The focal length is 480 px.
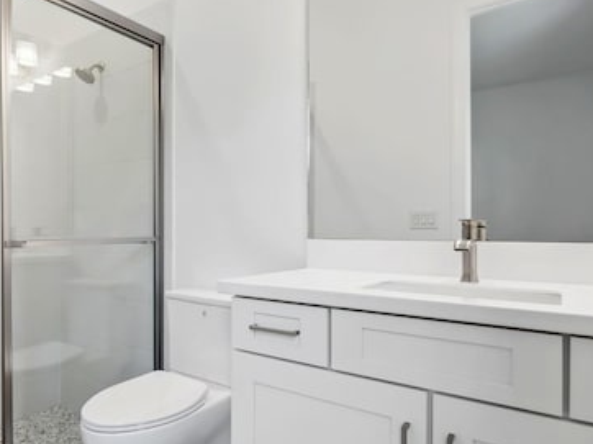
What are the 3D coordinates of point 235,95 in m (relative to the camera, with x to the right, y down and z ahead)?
(-0.27, -0.53, 2.01)

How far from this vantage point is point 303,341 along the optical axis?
117 centimetres

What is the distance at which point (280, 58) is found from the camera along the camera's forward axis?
6.24ft

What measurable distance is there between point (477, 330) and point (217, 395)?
106 cm

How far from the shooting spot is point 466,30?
1600 millimetres

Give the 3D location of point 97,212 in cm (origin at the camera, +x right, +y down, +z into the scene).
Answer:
(-87, -4, 196)

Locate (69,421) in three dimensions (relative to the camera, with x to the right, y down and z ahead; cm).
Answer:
(-96, 85, 186)

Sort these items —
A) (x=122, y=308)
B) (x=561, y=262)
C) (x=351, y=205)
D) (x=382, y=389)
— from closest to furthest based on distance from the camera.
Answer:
(x=382, y=389) < (x=561, y=262) < (x=351, y=205) < (x=122, y=308)

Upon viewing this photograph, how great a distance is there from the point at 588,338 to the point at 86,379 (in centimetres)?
182

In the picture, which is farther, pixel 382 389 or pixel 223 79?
pixel 223 79

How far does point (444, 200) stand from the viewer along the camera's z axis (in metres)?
1.60

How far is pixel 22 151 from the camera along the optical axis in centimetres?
162

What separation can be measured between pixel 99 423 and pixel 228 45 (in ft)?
5.12

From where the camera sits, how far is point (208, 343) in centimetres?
185

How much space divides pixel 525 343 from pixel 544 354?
1.3 inches

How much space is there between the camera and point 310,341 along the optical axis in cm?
116

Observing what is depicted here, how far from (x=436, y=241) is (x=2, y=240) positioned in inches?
57.7

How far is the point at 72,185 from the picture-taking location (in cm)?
185

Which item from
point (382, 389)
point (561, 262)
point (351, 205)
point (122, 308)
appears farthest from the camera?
point (122, 308)

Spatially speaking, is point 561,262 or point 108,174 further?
point 108,174

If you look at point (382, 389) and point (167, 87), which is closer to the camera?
point (382, 389)

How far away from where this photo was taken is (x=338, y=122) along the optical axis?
178 cm

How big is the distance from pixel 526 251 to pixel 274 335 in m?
0.78
